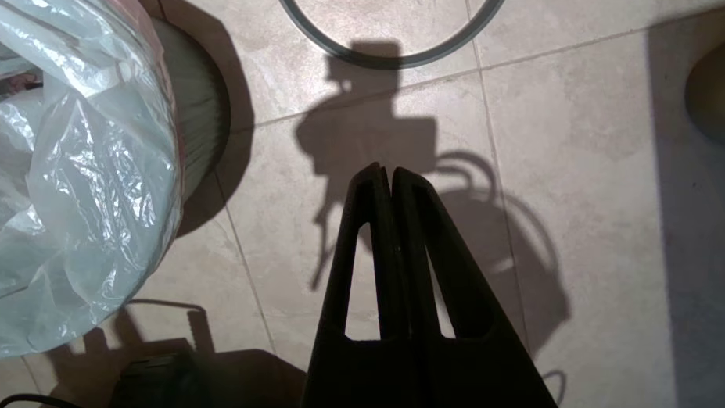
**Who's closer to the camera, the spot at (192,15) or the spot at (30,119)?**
The spot at (30,119).

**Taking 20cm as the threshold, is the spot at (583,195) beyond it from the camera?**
Yes.

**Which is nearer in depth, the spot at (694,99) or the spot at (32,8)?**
The spot at (32,8).

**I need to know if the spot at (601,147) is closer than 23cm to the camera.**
No.

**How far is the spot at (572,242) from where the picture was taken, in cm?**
58.9cm.

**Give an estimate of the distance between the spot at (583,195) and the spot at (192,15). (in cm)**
46.6cm.

